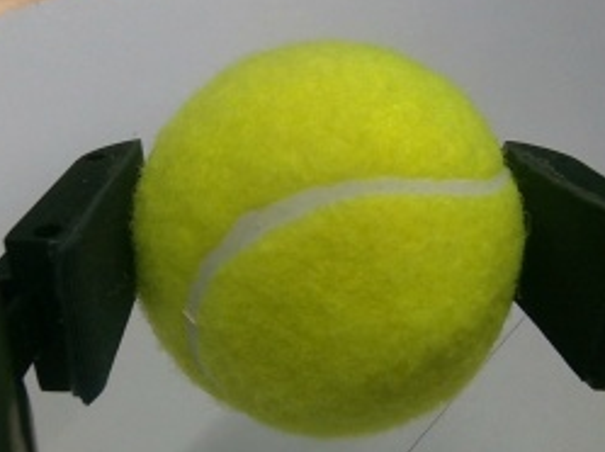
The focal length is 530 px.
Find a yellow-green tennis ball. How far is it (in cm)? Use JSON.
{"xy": [326, 219], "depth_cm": 7.7}
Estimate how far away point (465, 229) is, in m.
0.082
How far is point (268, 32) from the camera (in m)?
0.312
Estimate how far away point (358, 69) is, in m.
0.086
